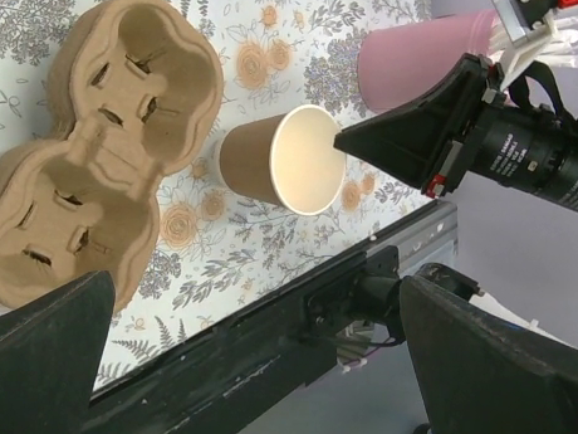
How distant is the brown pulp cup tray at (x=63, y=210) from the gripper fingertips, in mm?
228 millimeters
